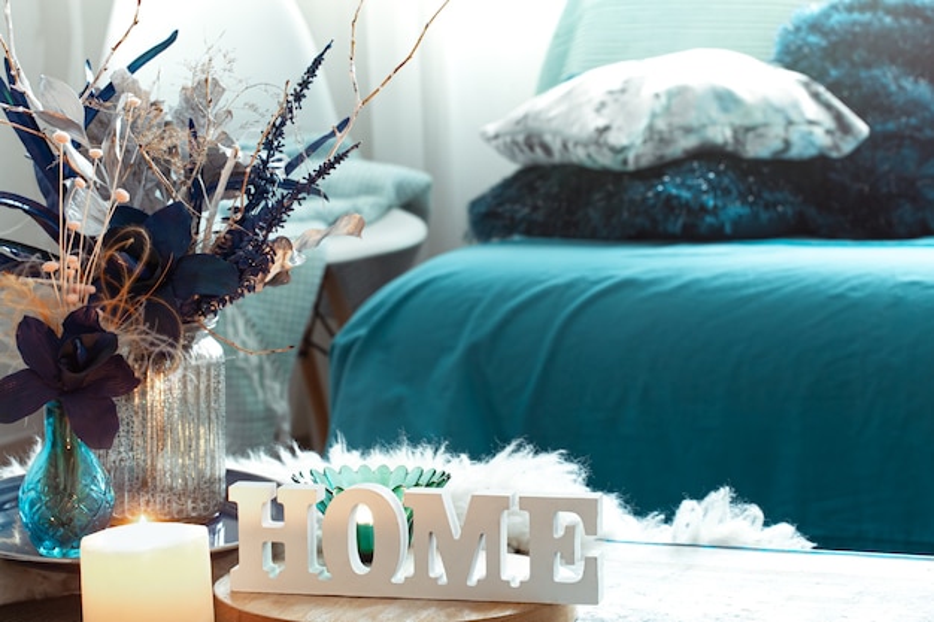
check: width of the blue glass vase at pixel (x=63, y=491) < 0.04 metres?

Nope

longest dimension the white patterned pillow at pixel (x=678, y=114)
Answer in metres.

0.5 metres

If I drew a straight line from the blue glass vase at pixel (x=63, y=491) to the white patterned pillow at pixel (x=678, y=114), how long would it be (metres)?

1.4 metres

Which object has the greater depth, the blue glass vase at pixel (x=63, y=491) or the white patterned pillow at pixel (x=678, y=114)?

The white patterned pillow

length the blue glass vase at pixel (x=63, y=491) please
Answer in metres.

0.1 metres

